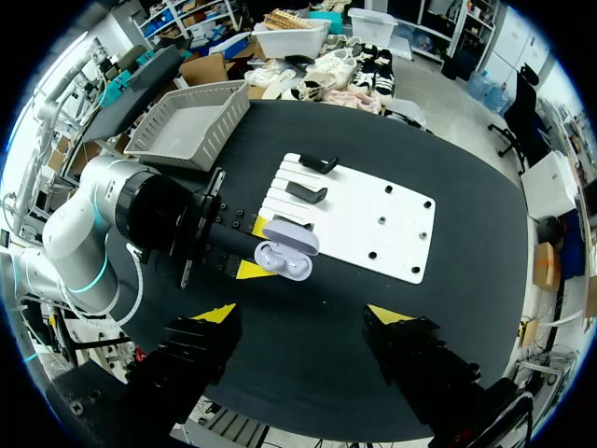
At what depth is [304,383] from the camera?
26.5 cm

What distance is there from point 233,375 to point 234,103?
0.558m

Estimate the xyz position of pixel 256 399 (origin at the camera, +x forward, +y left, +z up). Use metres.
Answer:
(0.261, 0.086, -0.306)

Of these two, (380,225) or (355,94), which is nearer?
(380,225)

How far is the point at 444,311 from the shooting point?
265 millimetres

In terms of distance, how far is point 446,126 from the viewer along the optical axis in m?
1.205

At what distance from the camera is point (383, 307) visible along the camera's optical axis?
28.3 centimetres

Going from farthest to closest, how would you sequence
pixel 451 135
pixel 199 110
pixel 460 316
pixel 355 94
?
1. pixel 451 135
2. pixel 355 94
3. pixel 199 110
4. pixel 460 316

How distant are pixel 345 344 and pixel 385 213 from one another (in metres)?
0.227

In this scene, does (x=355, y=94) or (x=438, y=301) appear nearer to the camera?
(x=438, y=301)

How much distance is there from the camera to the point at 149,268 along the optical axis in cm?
34.2

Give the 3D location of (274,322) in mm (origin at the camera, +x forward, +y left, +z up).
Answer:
(295, 45, -143)

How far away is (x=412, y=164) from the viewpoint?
33.4 centimetres

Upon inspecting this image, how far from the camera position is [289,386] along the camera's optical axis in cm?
26.5

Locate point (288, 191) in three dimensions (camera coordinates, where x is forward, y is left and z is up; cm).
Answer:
(30.9, 2.2, 6.8)

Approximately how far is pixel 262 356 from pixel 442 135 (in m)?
1.837

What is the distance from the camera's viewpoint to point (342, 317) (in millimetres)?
287

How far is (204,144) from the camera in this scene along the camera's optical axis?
323 millimetres

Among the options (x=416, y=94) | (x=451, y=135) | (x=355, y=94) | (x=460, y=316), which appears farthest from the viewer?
(x=416, y=94)

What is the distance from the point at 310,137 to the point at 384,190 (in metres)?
0.185

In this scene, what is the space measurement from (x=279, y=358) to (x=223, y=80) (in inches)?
63.41

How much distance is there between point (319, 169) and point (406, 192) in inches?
6.36

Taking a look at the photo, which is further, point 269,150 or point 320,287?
point 269,150
